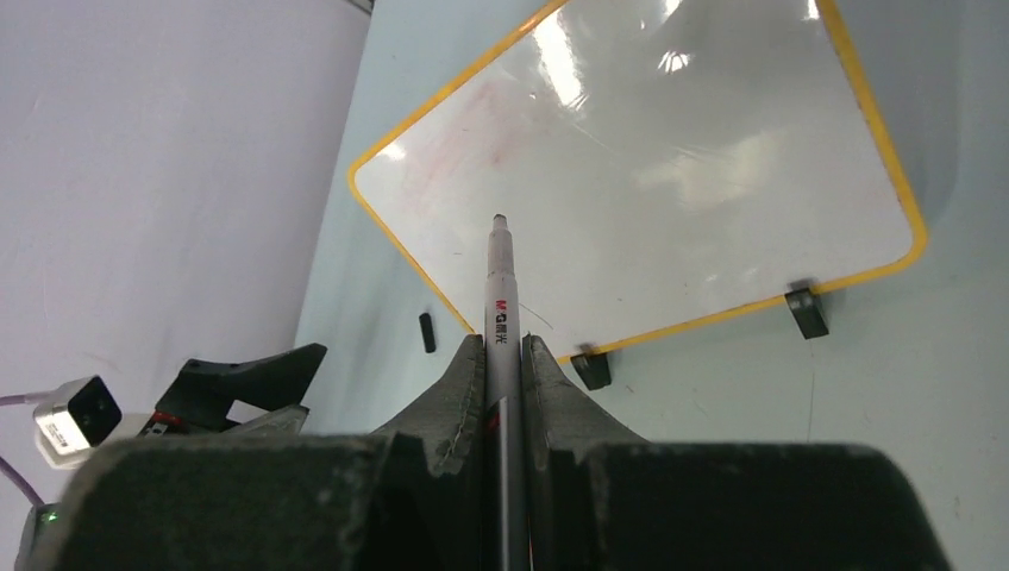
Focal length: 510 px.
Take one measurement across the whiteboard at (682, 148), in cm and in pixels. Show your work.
Actual span ≈ 30.2 cm
Edges: (384, 230), (871, 97)
Apparent span = √((871 − 384)² + (230 − 97)²) = 505 px
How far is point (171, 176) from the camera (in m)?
0.68
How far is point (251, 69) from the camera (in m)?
0.73
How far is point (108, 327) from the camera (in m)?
0.65
